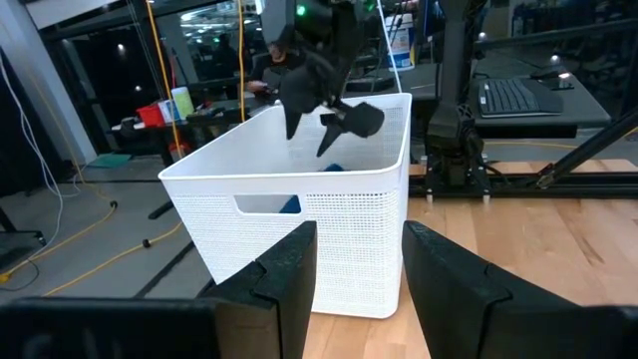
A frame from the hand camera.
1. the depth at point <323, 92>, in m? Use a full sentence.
Seen from the camera, point <323, 92> lies at a depth of 0.428 metres.
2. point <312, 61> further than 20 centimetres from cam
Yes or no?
Yes
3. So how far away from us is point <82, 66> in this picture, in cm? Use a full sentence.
Seen from the camera, point <82, 66> lies at a depth of 383.6 centimetres.
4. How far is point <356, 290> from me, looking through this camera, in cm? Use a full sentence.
The depth of point <356, 290> is 39.5 centimetres.
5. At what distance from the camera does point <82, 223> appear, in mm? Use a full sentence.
Along the camera's viewing axis, point <82, 223> is 2825 millimetres out.
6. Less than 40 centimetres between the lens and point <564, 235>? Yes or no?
No
